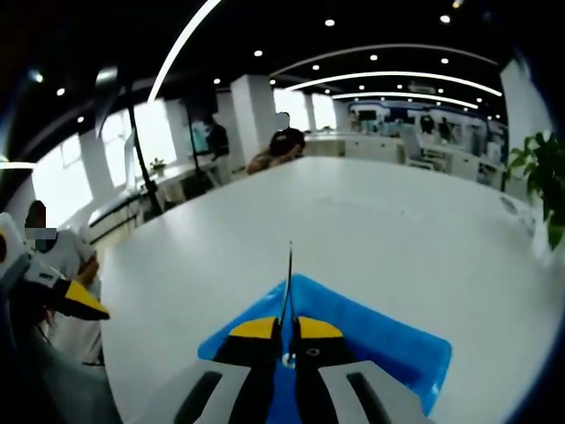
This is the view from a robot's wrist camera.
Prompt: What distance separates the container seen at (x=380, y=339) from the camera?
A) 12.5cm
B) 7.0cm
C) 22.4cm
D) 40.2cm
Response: A

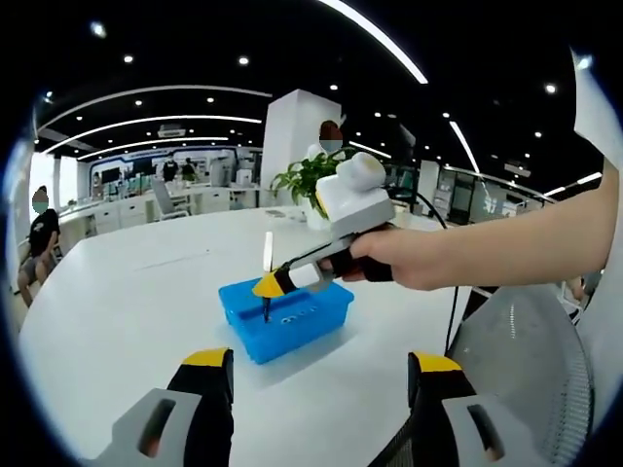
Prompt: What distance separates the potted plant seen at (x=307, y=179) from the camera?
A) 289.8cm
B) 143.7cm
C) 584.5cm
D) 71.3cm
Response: D

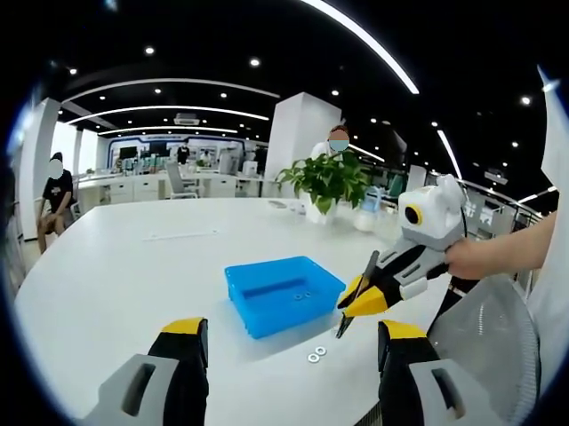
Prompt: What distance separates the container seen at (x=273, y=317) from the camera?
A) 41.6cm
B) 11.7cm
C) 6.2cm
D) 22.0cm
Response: D

